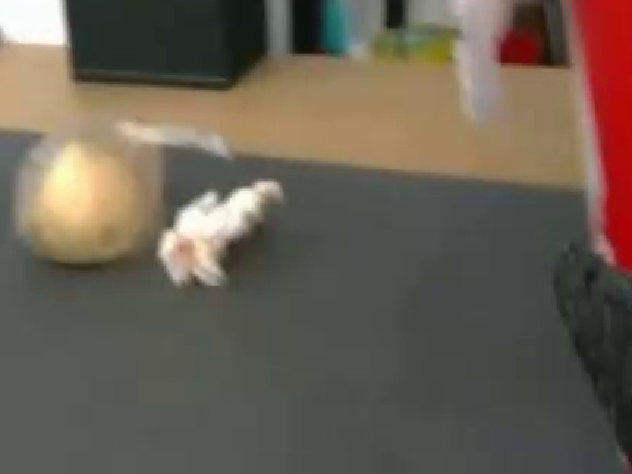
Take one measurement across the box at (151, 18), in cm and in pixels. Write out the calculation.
Physical size ~ 21.7 cm
Edges: (67, 22), (264, 14)
Apparent size = sqrt((264 - 67)**2 + (22 - 14)**2) = 197 px
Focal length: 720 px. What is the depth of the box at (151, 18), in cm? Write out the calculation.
Distance = focal length * physical size / apparent size = 720 * 21.7 / 197 = 79.3 cm
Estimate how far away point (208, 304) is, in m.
0.421
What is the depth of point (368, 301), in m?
0.411
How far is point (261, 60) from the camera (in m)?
0.747
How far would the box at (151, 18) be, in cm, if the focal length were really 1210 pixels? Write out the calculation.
Distance = focal length * physical size / apparent size = 1210 * 21.7 / 197 = 133.3 cm
